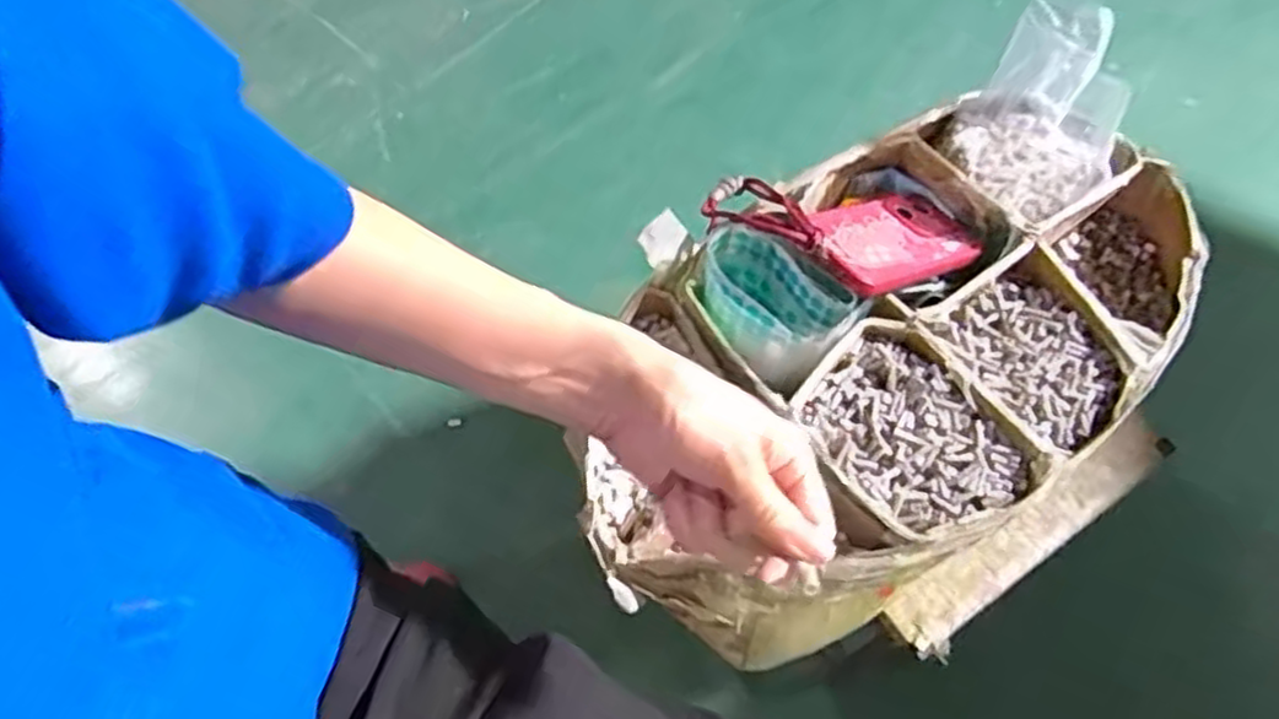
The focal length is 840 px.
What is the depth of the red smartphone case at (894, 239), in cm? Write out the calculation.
Edge pixels: (823, 263), (960, 224)
Actual size ≈ 10.9 cm
Size in pixels = √((960 − 823)² + (263 − 224)²) = 142 px
Depth = focal length × actual size ÷ size in pixels = 840 × 10.9 ÷ 142 = 64.5 cm
